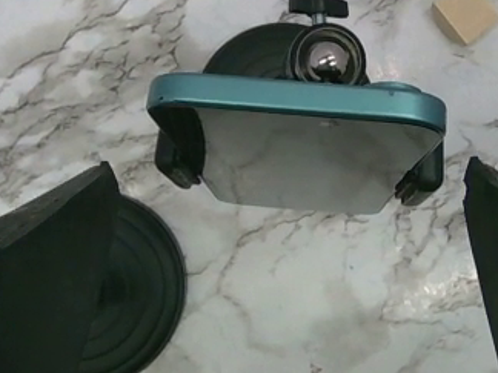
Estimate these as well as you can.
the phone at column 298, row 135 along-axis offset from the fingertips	0.020m
